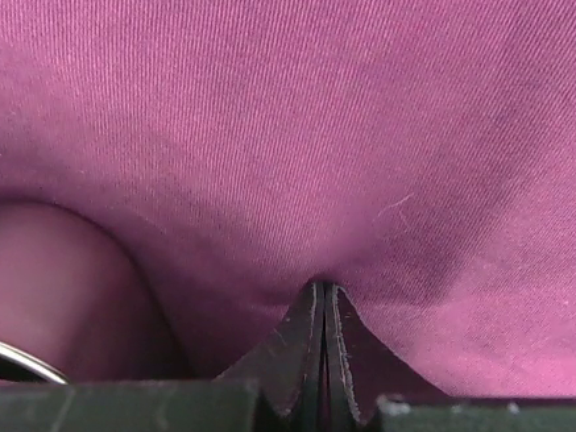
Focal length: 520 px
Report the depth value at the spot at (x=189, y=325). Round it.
Around 16 cm.
